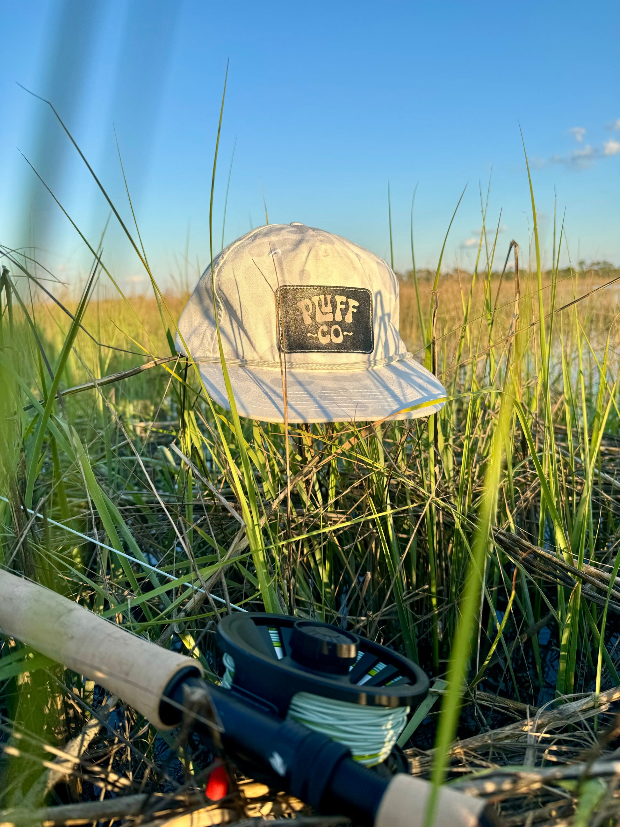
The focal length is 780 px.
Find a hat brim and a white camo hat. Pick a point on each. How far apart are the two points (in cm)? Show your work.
Hat brim: at (330, 393), depth ≈ 57.2 cm
White camo hat: at (305, 330), depth ≈ 59.4 cm
Difference across the image ≈ 5.1 cm
Depth difference = 59.4 - 57.2 = 2.2 cm
Distance = √(difference across the image² + depth difference²) = √(5.1² + 2.2²) = 5.6 cm
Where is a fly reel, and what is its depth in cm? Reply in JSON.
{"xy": [321, 679], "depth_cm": 35.0}
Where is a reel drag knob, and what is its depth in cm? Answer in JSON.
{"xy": [323, 648], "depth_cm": 35.6}
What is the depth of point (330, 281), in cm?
60.5
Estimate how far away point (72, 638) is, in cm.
36.9
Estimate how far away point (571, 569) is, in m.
0.514
